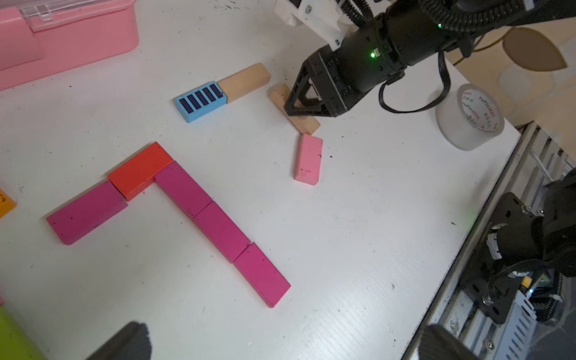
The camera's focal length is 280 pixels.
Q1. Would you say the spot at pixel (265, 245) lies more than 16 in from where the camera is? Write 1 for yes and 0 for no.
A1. 0

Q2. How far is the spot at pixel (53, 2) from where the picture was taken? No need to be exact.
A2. 0.26 m

